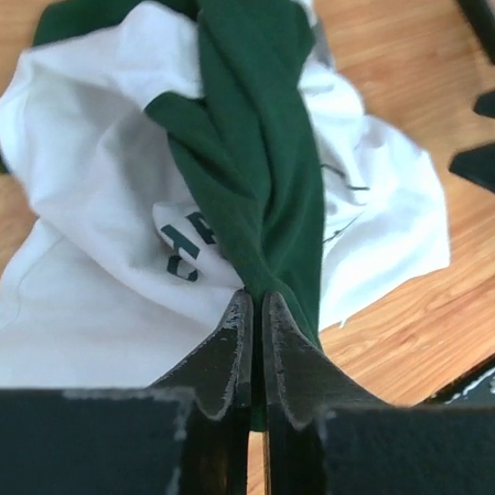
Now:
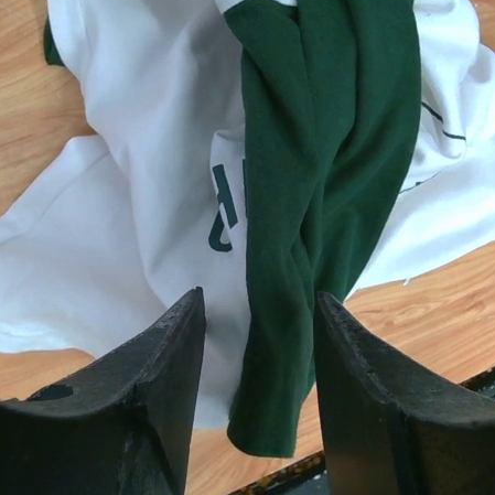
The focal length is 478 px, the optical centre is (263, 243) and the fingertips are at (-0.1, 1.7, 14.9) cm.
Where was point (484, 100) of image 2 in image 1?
[382, 161]
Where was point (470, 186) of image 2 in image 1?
[384, 233]
